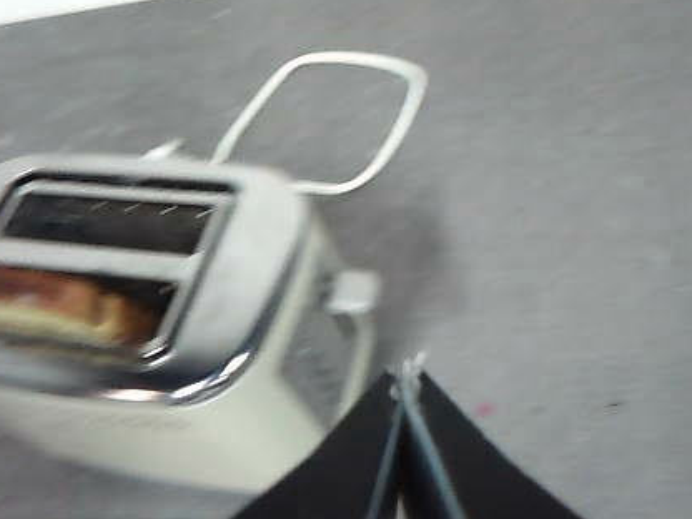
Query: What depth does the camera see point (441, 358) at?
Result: 55.1 cm
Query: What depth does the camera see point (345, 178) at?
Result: 66.8 cm
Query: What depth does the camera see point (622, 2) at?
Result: 69.0 cm
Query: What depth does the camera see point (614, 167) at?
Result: 59.6 cm
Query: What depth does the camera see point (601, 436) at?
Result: 48.9 cm
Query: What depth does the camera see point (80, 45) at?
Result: 87.1 cm
